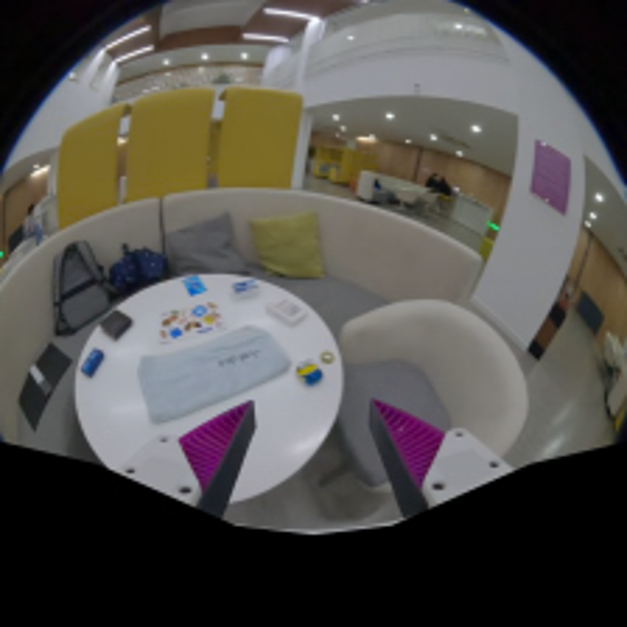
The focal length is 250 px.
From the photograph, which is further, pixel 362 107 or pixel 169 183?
pixel 362 107

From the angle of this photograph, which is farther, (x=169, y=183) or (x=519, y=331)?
(x=519, y=331)

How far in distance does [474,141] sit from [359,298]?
629.6 centimetres

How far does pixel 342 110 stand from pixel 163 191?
5.359 m

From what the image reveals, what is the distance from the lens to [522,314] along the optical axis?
2.305 metres

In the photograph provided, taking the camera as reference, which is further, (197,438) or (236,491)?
(236,491)

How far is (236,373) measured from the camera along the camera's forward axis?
1.875 feet

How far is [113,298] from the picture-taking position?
101.5 centimetres

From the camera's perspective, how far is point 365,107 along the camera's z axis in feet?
12.764

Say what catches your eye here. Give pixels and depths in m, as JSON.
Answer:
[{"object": "round white table", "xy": [169, 393], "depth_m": 0.482}]

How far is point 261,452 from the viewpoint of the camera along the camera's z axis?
0.431 meters

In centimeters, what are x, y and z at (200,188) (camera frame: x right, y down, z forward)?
(-74.5, -81.0, 133.0)

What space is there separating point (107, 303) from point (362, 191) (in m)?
6.874

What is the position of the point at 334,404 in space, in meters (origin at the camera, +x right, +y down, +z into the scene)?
(0.049, 0.218, 0.553)

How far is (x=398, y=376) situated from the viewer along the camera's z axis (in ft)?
2.960

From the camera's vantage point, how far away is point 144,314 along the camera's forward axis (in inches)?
26.75

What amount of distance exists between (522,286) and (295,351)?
316.5 centimetres

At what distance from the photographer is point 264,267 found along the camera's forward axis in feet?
5.016
